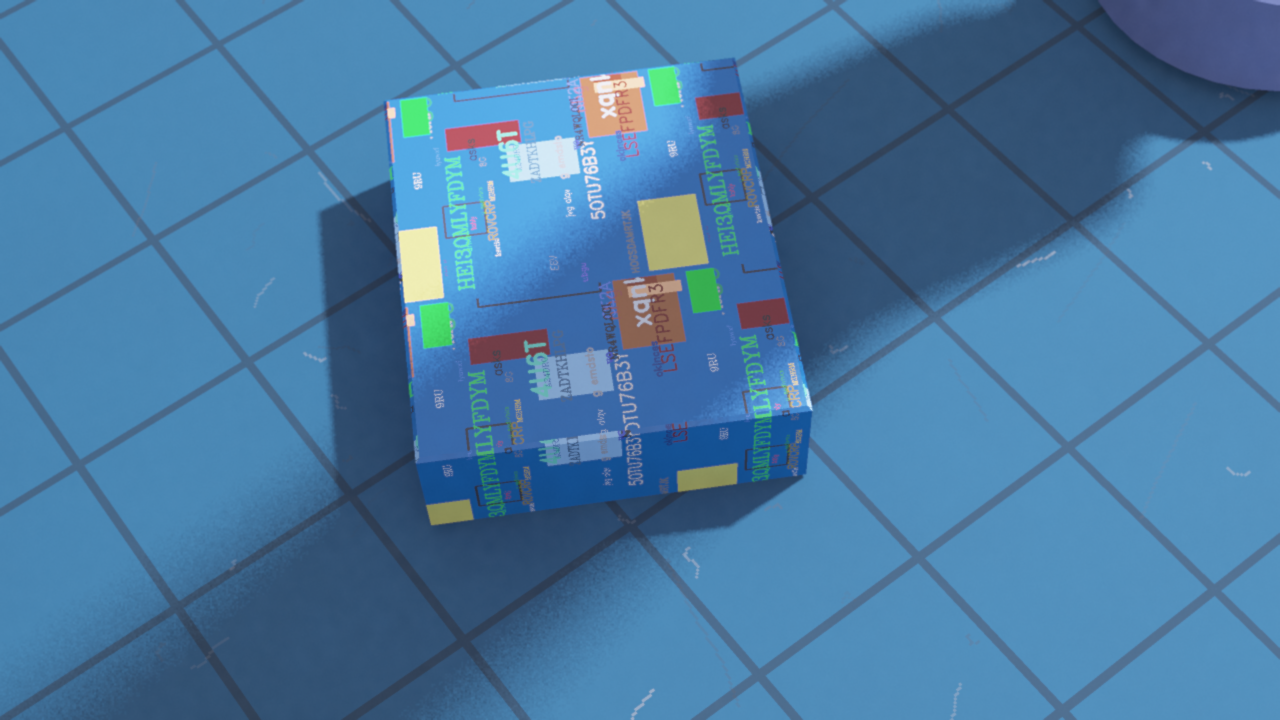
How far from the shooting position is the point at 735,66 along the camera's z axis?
1.344ft

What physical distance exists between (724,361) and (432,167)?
0.248 ft

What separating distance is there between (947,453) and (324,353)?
13.0 cm

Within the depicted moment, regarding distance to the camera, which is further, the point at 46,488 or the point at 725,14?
the point at 725,14

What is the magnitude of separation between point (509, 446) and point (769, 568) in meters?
0.057

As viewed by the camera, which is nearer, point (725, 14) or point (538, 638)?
point (538, 638)

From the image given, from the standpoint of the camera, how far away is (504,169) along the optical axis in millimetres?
396

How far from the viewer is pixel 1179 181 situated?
0.423 m

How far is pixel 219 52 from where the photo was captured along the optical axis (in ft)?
1.475

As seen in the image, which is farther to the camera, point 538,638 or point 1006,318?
point 1006,318

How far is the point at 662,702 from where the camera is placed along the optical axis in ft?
1.185

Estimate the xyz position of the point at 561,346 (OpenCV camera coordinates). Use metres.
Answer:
(-0.015, -0.003, 0.373)

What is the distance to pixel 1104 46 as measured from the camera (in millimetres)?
444

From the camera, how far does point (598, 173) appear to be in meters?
0.395

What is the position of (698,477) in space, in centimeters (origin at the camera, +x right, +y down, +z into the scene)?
(1.1, 2.3, 38.0)

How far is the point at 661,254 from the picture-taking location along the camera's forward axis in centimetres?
38.4

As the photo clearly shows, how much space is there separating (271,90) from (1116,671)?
0.740 feet

